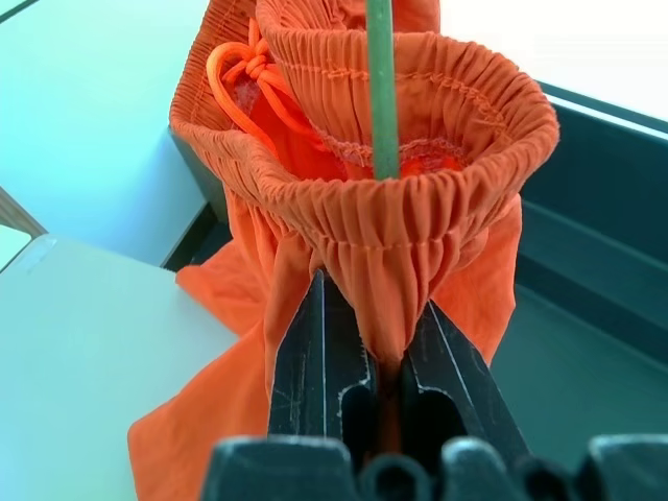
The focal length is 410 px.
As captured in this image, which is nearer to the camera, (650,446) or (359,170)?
(650,446)

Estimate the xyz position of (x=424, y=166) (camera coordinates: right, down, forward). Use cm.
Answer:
(2.1, -1.8, 9.0)

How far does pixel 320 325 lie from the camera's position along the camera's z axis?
66mm

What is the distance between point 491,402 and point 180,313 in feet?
1.035

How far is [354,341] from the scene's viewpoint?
2.51 inches

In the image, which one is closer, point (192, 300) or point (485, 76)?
point (485, 76)

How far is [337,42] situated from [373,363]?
6.2cm

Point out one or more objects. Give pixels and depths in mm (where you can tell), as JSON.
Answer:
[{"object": "bright orange shorts", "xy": [419, 209], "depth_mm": 58}, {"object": "wire hanger", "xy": [380, 84]}]

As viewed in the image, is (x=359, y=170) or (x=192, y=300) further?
(x=192, y=300)

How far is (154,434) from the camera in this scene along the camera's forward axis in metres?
0.272

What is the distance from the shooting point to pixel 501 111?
0.235ft

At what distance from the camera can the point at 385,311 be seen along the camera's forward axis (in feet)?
0.210

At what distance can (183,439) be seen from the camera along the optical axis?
0.873 feet

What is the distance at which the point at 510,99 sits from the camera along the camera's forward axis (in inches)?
2.77

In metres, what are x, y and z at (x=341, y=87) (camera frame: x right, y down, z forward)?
(0.003, -0.035, 0.087)

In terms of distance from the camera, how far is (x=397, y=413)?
6.6 cm

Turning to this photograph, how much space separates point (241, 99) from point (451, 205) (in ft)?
0.308

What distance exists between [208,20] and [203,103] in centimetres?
3.2
